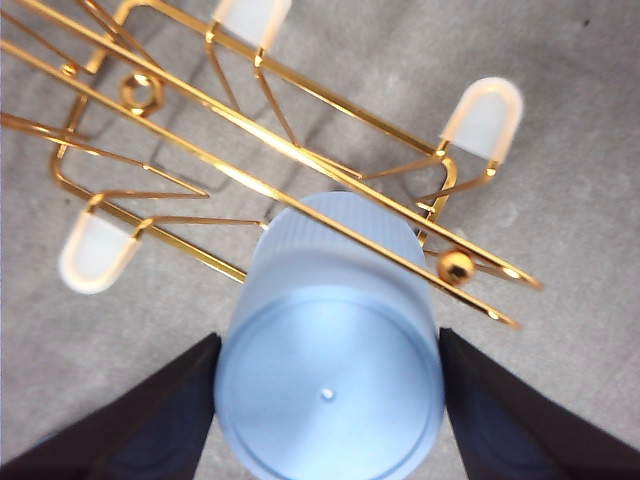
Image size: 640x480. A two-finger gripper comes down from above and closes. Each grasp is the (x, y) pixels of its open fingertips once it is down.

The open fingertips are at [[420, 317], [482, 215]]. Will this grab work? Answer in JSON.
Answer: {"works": true}

